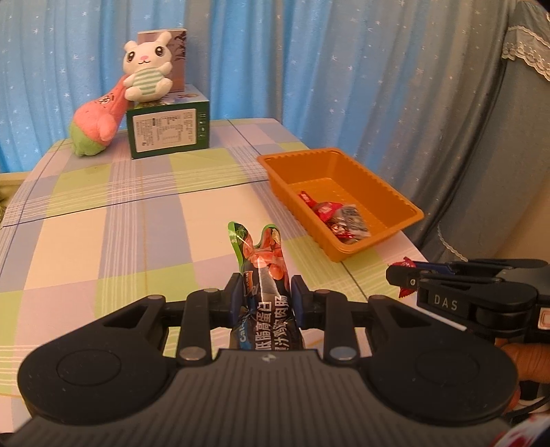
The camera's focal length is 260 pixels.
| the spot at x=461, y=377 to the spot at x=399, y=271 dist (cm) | 17.9 |
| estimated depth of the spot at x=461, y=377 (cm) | 4.1 |
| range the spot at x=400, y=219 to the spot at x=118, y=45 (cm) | 104.5 |
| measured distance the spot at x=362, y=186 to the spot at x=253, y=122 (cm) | 47.7 |
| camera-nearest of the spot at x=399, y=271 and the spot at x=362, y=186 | spot at x=399, y=271 |
